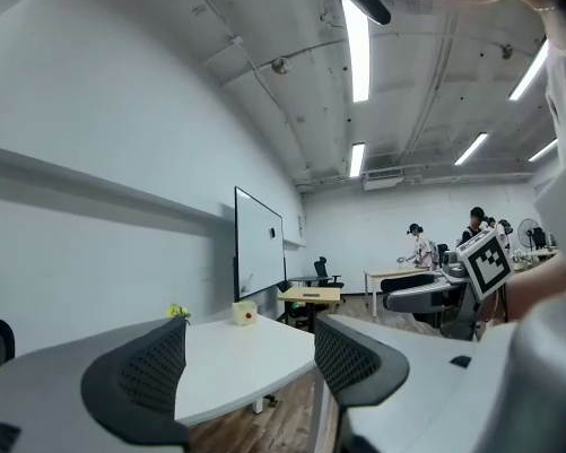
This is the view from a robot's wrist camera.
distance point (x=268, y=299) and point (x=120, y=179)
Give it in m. 2.45 metres
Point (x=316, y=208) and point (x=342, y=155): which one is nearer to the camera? point (x=342, y=155)
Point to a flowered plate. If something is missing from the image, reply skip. skip
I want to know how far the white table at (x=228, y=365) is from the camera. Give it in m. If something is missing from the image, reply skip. 0.45 metres
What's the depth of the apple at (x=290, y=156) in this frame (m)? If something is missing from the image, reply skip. skip
